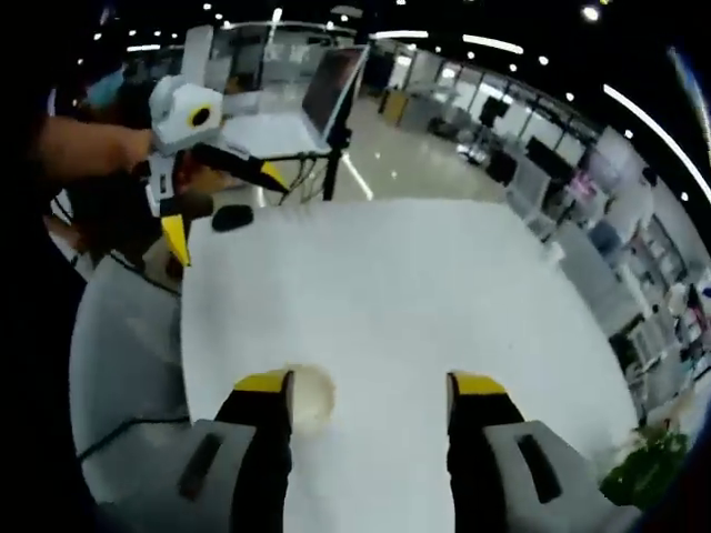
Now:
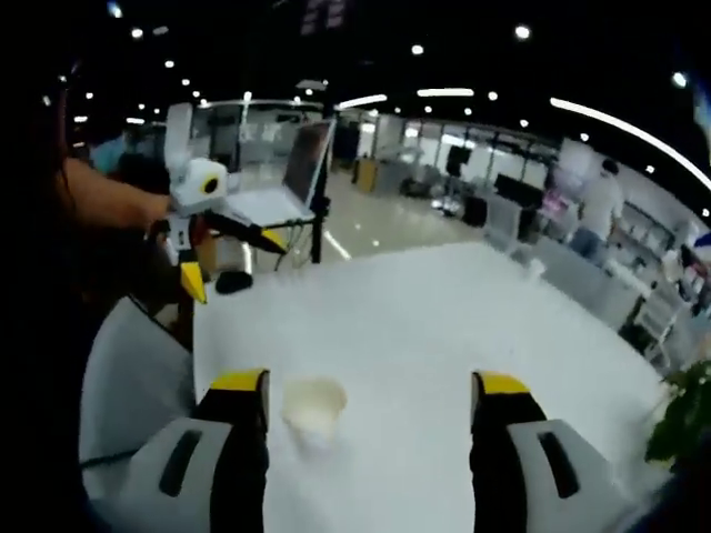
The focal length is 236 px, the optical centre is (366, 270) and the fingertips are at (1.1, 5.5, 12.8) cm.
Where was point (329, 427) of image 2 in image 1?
[321, 413]
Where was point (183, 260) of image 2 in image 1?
[164, 212]
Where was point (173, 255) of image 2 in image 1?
[154, 206]
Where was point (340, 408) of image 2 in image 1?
[331, 391]
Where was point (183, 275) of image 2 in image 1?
[164, 232]
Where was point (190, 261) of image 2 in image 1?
[171, 214]
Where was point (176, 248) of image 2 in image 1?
[156, 197]
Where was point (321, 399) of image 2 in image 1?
[310, 385]
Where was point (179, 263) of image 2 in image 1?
[160, 216]
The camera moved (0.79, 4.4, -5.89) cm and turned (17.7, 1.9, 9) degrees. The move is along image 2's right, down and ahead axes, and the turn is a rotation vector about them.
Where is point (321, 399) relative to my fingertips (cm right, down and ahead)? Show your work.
In image 1: (310, 385)
Lens distortion: significant, but it mostly cancels in the depth
Corrected for the turn = (310, 385) rotated by (-17.7, -1.9, -9) degrees = (317, 508)
Disparity in y = 508 - 399 = 109 px
Pixels from centre = 508 - 270 = 238 px
Depth = (focal length * move down - pixels from centre * move ahead) / disparity = (236 * 4.4 - 238 * (-5.89)) / 109 = (1038.4 - (-1401.82)) / 109 = 2440.22 / 109 = 22.4 cm
Right of the camera ~ -4.9 cm
Down from the camera ~ 13.9 cm
Offset = (right, down, depth) - fingertips = (-4.9, 13.9, 22.4) - (1.1, 5.5, 12.8) = (-6.0, 8.4, 9.6) cm
Between the fingers? no
